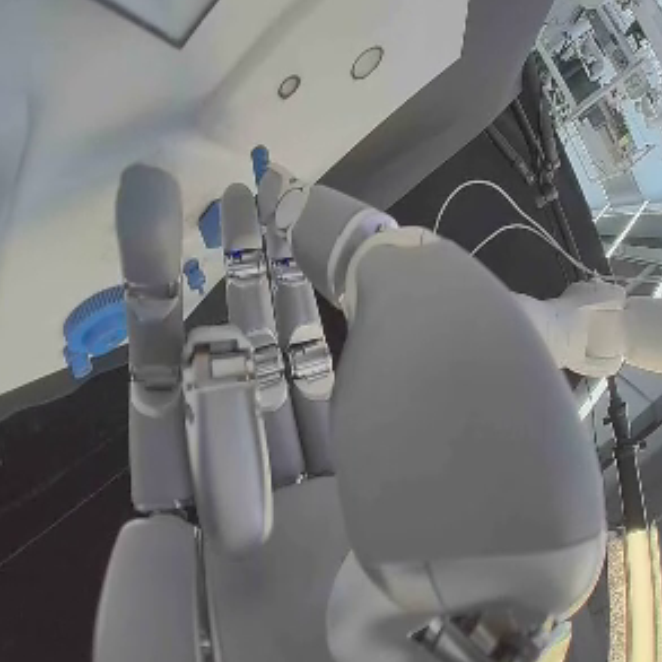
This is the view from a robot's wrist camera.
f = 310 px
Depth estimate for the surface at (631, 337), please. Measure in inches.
12.1 in
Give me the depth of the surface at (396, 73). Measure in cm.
18.1 cm
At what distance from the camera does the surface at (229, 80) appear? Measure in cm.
11.0 cm
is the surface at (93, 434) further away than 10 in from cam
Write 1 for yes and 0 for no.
1
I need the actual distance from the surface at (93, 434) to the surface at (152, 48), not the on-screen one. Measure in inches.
33.5 in
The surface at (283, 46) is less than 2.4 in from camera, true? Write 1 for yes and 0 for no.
0
